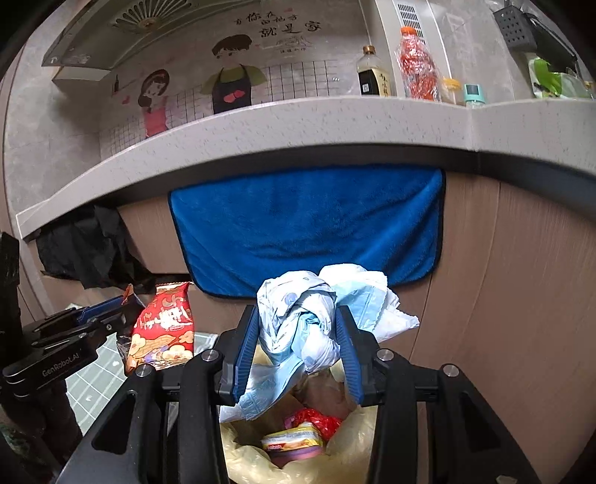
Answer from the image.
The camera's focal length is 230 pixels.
Prompt: what depth is pixel (443, 192) at
Response: 23.3 cm

Prompt: If I drew a straight line from pixel (443, 192) to pixel (445, 123), how long would it be?
Response: 8.6 cm

Prompt: distance from camera to pixel (456, 412)?
Response: 4.3 cm

